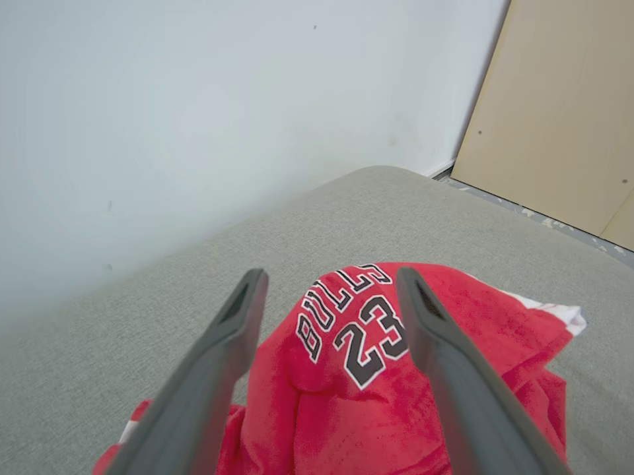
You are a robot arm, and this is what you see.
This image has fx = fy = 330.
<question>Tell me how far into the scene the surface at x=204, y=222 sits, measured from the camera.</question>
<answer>Around 534 millimetres.</answer>
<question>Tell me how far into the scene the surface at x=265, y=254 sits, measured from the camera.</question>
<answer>Around 390 millimetres.</answer>
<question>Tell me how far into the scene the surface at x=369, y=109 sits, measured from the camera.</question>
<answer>Around 724 millimetres.</answer>
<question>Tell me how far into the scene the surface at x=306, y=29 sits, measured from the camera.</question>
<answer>Around 506 millimetres.</answer>
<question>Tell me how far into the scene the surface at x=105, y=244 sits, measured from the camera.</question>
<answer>Around 430 millimetres.</answer>
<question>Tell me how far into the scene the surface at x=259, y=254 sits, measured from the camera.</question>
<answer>Around 389 millimetres.</answer>
